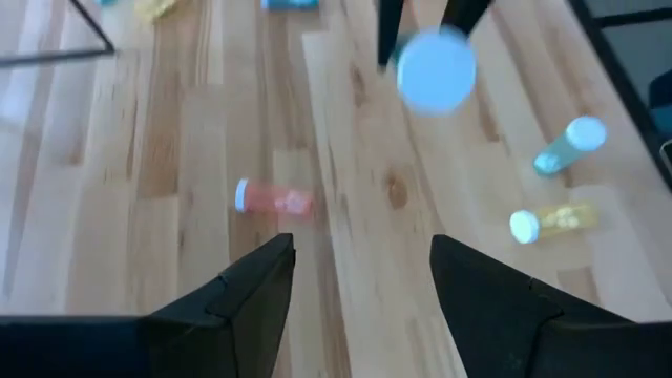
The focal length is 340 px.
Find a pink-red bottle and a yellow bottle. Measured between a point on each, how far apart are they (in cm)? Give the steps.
Pink-red bottle: pixel (259, 198), depth ≈ 30.1 cm
Yellow bottle: pixel (536, 225), depth ≈ 27.4 cm
Difference across the image ≈ 23.0 cm
Depth difference = 30.1 - 27.4 = 2.7 cm
Straight-line distance = √(difference across the image² + depth difference²) = √(23.0² + 2.7²) = 23.2 cm
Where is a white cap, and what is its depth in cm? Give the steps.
Pixel: (586, 130)
Edge pixels: (573, 120), (599, 146)
Size in pixels = √((599 - 573)² + (146 - 120)²) = 37 px
Physical size ≈ 2.7 cm
Distance = focal length × physical size / size in pixels = 340 × 2.7 / 37 = 24.8 cm
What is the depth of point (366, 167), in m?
0.317
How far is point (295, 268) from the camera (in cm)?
28.3
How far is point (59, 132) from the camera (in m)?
0.329
